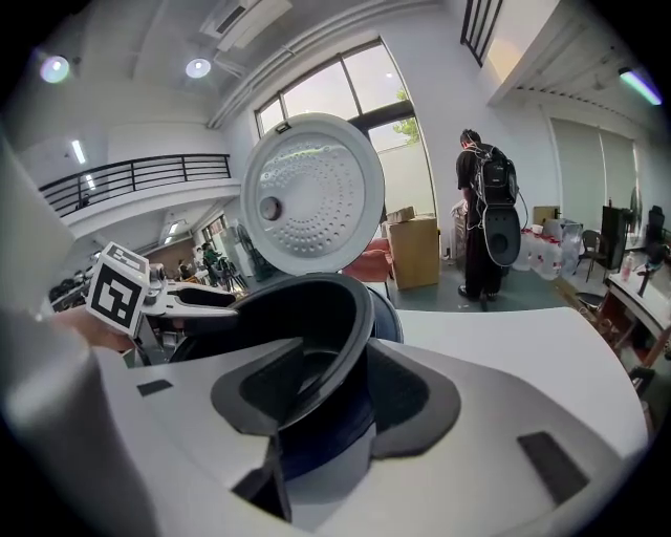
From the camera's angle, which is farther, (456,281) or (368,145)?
(456,281)

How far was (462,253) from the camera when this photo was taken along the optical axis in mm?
1621

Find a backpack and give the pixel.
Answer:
(488, 226)

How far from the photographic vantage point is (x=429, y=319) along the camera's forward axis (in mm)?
387

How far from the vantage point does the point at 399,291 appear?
1841 millimetres

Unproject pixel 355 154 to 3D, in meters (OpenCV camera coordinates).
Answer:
(0.028, -0.148, 0.193)

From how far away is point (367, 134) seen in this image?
238.0 centimetres

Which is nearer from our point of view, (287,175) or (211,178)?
(287,175)

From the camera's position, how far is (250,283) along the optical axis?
12.209 ft

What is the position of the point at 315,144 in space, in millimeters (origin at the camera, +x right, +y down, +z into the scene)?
(-32, -181, 210)

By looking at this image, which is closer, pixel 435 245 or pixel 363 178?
pixel 363 178

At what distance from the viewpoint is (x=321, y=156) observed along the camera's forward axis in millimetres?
214

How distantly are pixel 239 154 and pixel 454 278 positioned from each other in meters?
5.45

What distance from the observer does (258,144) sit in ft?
0.74

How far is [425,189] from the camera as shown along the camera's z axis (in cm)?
236.7

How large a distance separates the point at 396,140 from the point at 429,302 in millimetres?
2659

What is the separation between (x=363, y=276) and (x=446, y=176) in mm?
1999

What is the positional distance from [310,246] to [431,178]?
283.6 cm
